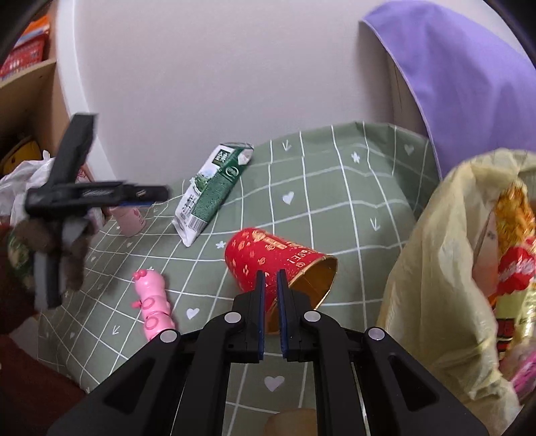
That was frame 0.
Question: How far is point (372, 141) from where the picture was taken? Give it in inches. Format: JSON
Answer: {"value_in": 9.7}

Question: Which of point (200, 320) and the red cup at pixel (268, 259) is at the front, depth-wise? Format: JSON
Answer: {"value": "red cup at pixel (268, 259)"}

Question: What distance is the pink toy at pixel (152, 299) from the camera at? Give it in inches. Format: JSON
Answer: {"value_in": 7.1}

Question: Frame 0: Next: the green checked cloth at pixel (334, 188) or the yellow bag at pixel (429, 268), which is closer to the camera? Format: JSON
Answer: {"value": "yellow bag"}

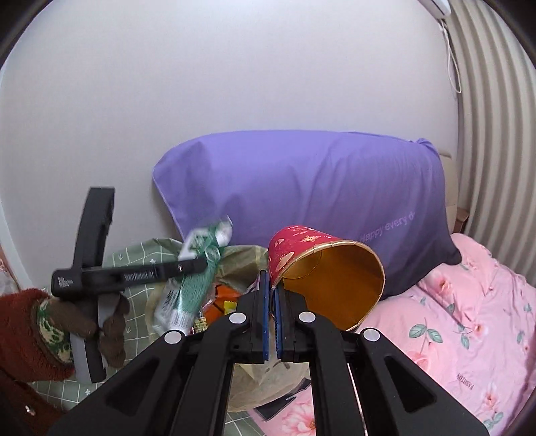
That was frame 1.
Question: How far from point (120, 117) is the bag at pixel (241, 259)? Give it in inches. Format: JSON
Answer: {"value_in": 16.3}

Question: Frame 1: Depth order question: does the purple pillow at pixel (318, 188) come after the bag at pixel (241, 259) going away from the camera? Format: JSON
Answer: {"value": true}

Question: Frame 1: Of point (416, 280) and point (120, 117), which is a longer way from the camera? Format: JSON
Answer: {"value": "point (416, 280)"}

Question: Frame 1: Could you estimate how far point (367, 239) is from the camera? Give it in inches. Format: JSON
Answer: {"value_in": 21.1}

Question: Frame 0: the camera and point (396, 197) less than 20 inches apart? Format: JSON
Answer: {"value": true}

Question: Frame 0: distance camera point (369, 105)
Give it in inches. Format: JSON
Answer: {"value_in": 9.5}

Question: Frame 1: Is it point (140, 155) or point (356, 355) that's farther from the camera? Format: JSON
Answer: {"value": "point (140, 155)"}

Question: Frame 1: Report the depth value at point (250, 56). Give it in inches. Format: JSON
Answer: {"value_in": 15.3}

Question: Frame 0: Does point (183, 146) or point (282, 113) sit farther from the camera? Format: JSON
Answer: {"value": "point (183, 146)"}

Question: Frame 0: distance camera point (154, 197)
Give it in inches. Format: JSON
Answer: {"value_in": 7.6}

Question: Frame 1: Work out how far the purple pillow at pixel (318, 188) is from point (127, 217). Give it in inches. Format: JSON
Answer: {"value_in": 18.1}

